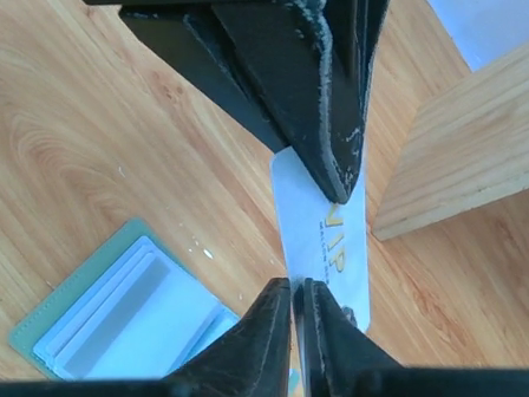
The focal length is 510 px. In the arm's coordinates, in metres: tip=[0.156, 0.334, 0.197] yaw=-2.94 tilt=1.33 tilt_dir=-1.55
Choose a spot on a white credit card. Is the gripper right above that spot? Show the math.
White credit card: pixel (321, 225)
Spot straight below the gripper: (103, 362)
Gap right in the image ≈ 0.010 m
Gap up in the image ≈ 0.022 m
Image right, in the arm's axes = (cos(yaw), sin(yaw)) = (cos(-2.94), sin(-2.94)) = (-0.980, -0.200)
Image up, in the arm's axes = (-sin(yaw), cos(yaw)) = (0.200, -0.980)
Move = gap right × image right + gap up × image up = 0.010 × (-0.980, -0.200) + 0.022 × (0.200, -0.980) = (-0.005, -0.024) m
Target = tip + move = (0.156, 0.334) + (-0.005, -0.024) = (0.151, 0.310) m
Distance to move = √((-0.005)² + (-0.024)²) = 0.025 m
Lined up (within 0.02 m)? 0.025 ≥ 0.02, so no
